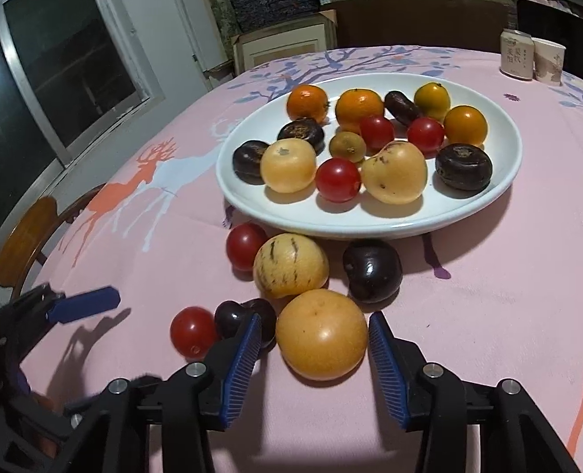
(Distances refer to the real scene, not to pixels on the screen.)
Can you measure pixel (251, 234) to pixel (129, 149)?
around 1.334 metres

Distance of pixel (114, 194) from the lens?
around 0.336 metres

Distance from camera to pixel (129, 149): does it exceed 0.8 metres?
yes

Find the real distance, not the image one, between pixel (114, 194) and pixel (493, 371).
around 0.448 metres

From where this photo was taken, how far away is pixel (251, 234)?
around 0.168 metres

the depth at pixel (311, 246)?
around 0.136 metres

